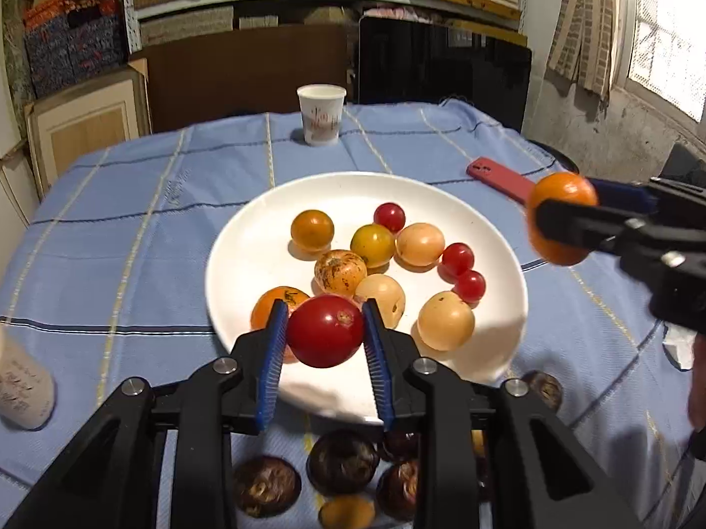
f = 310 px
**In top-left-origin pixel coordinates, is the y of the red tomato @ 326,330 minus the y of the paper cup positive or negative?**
positive

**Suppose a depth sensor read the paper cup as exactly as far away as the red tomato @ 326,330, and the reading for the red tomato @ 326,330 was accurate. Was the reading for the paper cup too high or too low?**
too low

